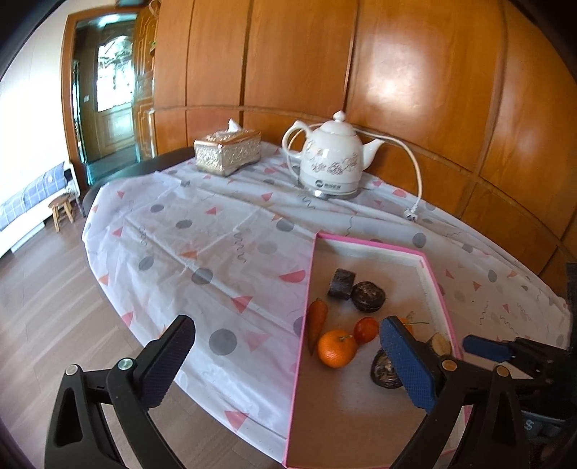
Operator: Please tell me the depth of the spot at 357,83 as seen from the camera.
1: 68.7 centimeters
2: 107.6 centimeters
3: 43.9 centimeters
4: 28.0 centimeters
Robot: 3: 43.9 centimeters
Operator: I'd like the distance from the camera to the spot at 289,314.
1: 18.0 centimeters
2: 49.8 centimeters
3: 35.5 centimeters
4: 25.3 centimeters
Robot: 4: 25.3 centimeters
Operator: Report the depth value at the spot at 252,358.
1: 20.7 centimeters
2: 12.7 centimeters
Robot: 1: 20.7 centimeters
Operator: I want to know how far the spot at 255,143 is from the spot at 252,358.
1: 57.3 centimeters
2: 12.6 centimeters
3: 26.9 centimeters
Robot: 1: 57.3 centimeters
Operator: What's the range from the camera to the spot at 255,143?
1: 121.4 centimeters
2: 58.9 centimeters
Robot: 2: 58.9 centimeters
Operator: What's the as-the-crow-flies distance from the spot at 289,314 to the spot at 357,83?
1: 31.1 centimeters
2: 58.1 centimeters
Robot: 2: 58.1 centimeters
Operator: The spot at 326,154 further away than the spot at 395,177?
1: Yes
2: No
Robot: 2: No
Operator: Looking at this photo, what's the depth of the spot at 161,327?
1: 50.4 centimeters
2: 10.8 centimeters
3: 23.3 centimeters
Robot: 3: 23.3 centimeters
